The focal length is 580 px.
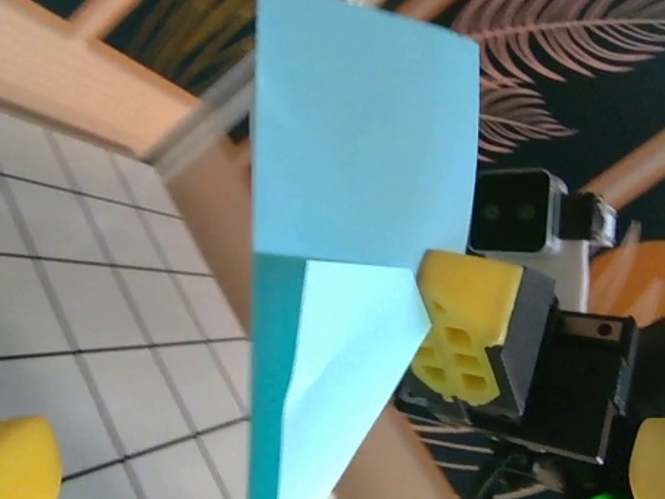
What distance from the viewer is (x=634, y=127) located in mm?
682

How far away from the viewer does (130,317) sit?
59.3 centimetres

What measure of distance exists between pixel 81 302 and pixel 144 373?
0.292 ft

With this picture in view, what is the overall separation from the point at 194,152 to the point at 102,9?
0.289 m

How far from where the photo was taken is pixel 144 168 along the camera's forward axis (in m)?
0.829

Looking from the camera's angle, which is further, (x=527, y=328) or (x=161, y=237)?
(x=161, y=237)

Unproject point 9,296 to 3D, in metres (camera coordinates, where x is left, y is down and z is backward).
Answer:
(0.264, 0.038, -0.475)

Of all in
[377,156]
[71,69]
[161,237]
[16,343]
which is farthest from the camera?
[161,237]

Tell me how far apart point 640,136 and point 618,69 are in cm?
8.7

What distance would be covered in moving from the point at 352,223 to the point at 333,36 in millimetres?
70

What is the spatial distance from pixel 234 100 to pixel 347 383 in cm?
74.4

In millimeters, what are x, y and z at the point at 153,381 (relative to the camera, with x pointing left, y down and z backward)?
(171, 127, -560)

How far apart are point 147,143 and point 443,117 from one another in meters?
0.732

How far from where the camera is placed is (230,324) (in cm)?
76.1

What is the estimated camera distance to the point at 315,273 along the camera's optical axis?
0.538 feet

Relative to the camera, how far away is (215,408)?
24.29 inches

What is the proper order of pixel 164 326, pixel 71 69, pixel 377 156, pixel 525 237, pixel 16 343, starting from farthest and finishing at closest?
pixel 71 69 → pixel 164 326 → pixel 16 343 → pixel 525 237 → pixel 377 156

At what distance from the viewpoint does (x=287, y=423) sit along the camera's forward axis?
0.162m

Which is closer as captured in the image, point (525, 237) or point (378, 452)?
point (525, 237)

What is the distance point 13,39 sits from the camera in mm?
601

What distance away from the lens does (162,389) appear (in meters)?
0.564

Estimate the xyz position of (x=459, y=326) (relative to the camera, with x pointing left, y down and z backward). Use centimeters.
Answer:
(-4.5, 2.7, -20.8)
